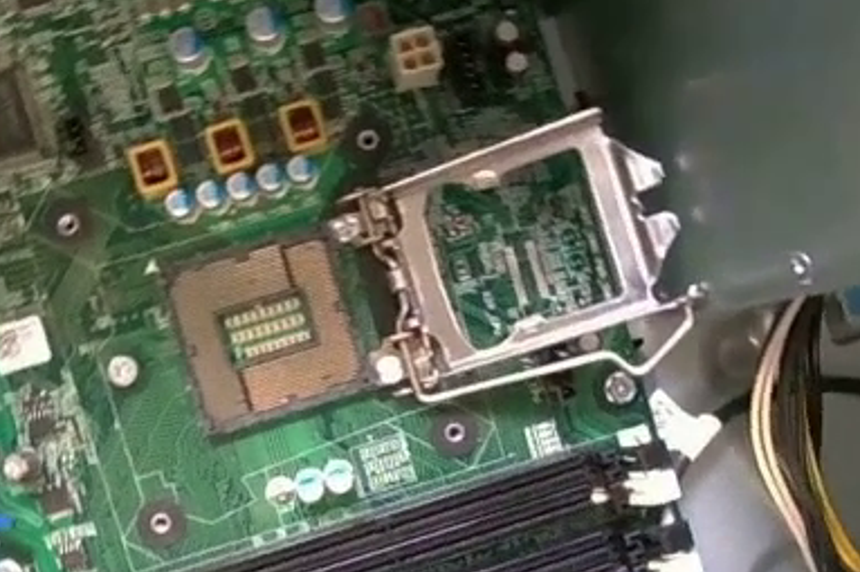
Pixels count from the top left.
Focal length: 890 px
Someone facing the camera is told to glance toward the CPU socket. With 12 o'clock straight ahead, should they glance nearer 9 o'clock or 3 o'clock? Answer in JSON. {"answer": "3 o'clock"}
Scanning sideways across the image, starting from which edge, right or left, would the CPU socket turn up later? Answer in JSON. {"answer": "right"}
